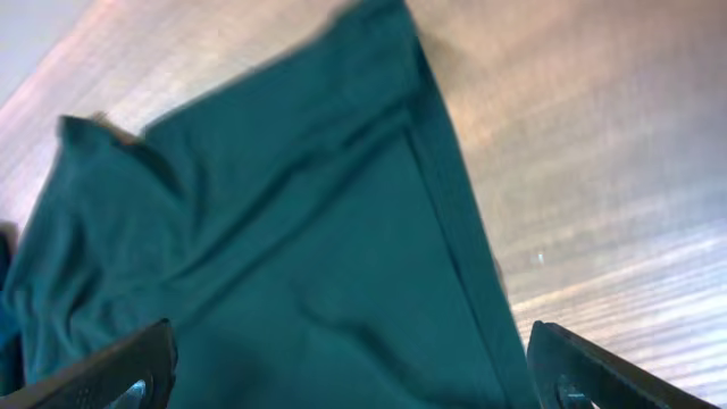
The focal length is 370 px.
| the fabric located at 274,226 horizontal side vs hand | left |
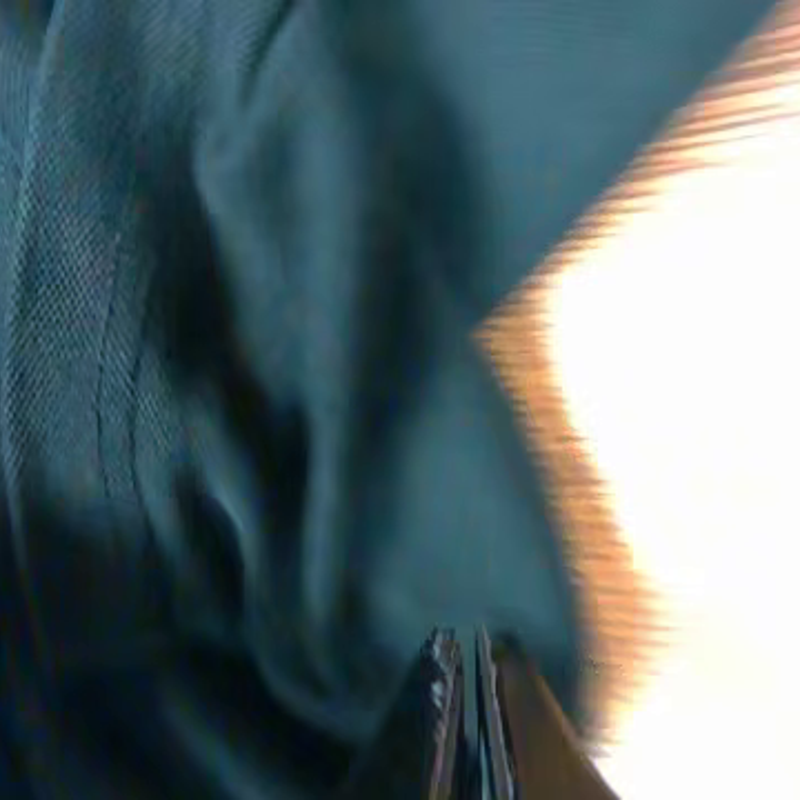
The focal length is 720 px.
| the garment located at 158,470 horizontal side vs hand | left |
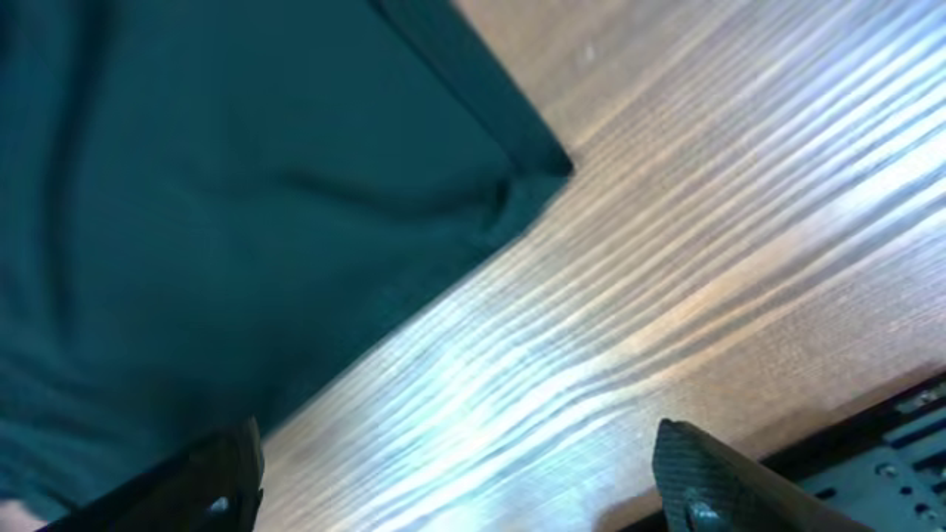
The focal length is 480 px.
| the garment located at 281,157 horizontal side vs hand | left |
